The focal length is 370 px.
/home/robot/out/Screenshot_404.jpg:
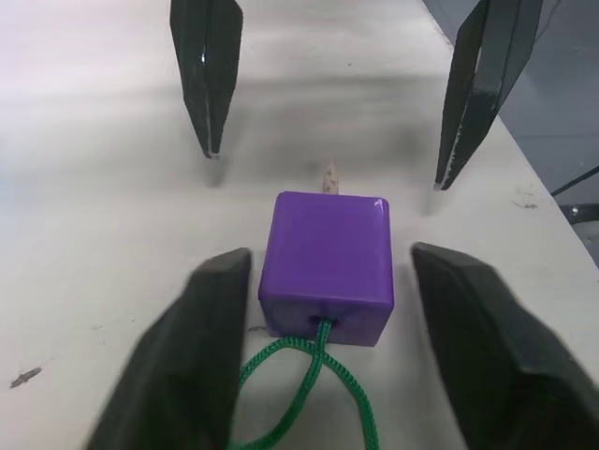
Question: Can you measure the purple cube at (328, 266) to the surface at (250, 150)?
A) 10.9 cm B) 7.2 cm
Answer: B

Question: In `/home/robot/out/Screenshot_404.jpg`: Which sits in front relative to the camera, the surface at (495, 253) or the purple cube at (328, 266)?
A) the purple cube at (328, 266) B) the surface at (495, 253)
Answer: A

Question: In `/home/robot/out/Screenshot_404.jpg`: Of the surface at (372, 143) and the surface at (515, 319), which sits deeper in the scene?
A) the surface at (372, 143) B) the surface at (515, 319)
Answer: A

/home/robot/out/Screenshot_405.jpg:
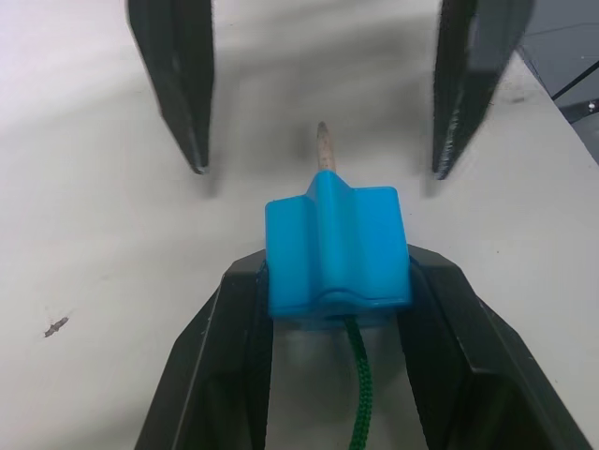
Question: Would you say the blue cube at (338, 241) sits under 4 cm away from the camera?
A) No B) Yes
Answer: A

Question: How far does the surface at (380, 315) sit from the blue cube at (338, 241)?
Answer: 2.1 cm.

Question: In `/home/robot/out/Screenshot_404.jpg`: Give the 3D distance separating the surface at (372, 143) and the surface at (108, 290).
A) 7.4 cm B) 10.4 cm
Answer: B

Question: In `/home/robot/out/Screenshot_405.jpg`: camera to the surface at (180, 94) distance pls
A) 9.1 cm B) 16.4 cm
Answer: A

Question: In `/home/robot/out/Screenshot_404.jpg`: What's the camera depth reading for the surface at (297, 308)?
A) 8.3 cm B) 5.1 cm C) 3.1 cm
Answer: A

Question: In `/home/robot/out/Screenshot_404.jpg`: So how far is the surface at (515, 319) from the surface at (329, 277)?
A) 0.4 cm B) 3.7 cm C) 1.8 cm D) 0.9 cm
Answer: B

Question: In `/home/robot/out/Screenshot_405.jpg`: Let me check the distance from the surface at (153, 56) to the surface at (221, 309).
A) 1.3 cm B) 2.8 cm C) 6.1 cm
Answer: C

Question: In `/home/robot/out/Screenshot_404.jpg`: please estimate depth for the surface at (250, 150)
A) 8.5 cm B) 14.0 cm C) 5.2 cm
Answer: B

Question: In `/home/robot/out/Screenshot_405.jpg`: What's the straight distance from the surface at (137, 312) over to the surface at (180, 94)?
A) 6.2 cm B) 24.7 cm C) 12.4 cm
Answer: A

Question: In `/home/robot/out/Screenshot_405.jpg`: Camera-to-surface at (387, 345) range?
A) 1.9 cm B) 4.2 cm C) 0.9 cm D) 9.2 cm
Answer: D

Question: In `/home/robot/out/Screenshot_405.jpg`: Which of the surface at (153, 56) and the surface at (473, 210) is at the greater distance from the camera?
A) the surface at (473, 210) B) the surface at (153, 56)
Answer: A

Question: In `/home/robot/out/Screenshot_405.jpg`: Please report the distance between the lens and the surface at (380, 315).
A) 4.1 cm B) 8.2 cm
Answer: B

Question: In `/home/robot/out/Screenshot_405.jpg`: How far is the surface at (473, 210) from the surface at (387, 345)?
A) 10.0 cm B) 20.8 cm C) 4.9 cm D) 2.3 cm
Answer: C

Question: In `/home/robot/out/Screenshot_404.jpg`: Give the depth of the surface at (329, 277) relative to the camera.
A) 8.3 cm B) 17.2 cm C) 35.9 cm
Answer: A

